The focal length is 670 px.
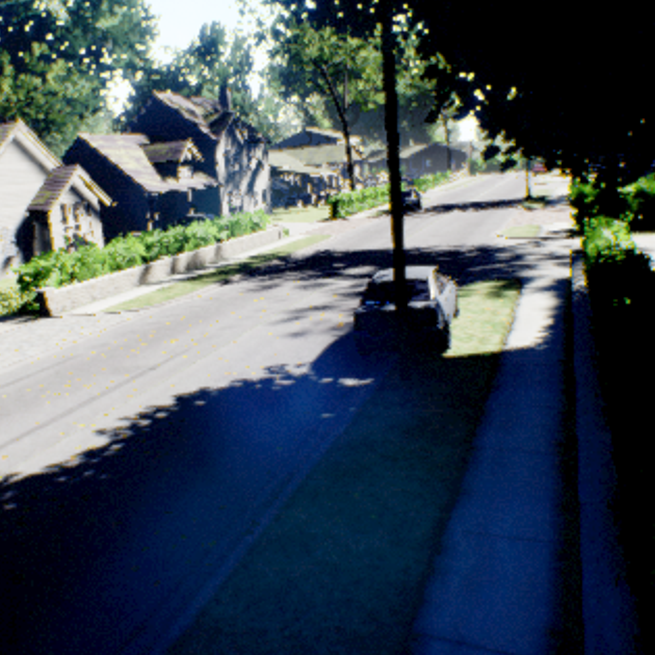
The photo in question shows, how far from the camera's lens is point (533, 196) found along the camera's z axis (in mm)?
57459

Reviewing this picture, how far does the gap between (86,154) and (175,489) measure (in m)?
41.3

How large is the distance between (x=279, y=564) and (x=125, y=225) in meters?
41.5

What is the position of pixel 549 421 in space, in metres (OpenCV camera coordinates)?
(3.29, 1.37, 10.56)

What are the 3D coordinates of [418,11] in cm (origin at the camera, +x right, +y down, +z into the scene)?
(116, -408, 849)

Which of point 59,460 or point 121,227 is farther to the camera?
point 121,227

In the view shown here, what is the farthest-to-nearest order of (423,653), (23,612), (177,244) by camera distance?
(177,244) → (23,612) → (423,653)

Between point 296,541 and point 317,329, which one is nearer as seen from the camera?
point 296,541

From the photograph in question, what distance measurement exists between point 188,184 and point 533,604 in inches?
1802

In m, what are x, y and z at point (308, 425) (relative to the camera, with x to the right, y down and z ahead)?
(-0.34, 1.59, 11.15)

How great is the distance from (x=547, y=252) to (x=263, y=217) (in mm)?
17437

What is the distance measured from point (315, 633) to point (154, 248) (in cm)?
2409

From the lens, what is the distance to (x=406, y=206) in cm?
5184

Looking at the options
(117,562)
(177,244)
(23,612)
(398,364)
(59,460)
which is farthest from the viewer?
(177,244)

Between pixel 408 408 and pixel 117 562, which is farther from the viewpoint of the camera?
pixel 408 408

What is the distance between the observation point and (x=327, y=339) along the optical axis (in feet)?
53.7

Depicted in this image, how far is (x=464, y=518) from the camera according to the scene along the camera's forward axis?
26.0ft

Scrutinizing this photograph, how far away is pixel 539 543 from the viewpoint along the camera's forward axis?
24.3 ft

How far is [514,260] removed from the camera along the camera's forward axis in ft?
83.7

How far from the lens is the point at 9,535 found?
8.07m

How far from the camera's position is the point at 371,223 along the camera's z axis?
45.7 metres

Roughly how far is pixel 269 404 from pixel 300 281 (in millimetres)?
13006

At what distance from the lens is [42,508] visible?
8701mm
